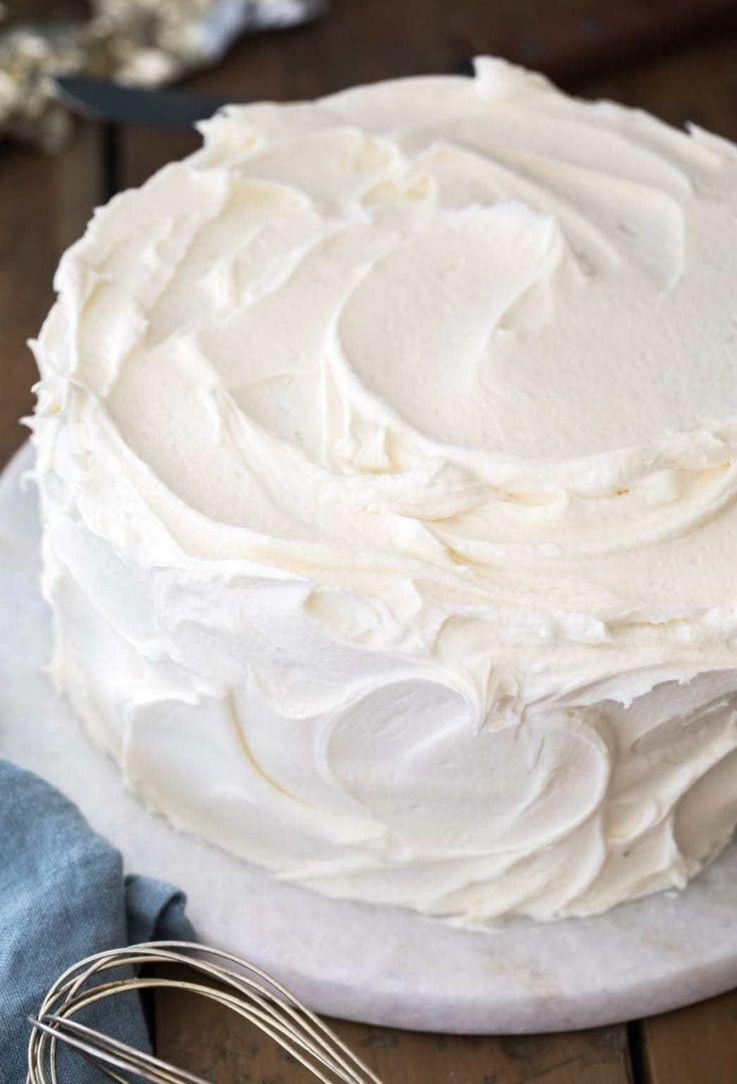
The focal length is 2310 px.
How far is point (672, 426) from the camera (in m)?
0.69
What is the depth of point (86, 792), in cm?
72.7
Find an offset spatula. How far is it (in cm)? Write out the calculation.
Pixel: (134, 103)
Edges: (56, 92), (232, 99)
Apparent size = √((232 − 56)² + (99 − 92)²) = 176 px
Real size ≈ 6.5 cm
Distance = focal length × real size / apparent size = 2310 × 6.5 / 176 = 85.3 cm
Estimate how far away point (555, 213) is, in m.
0.74
